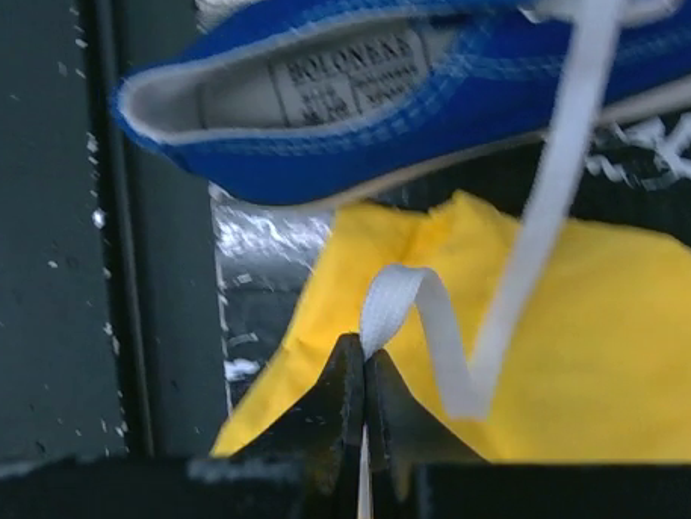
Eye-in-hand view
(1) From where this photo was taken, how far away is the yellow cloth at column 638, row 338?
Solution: About 19 cm.
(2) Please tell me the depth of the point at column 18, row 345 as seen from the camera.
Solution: About 24 cm.
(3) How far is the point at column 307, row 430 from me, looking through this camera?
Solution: About 9 cm.
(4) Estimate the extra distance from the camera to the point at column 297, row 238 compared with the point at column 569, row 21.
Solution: About 8 cm.
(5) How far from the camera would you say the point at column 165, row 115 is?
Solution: About 16 cm.
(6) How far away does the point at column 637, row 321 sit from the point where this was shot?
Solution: About 19 cm.
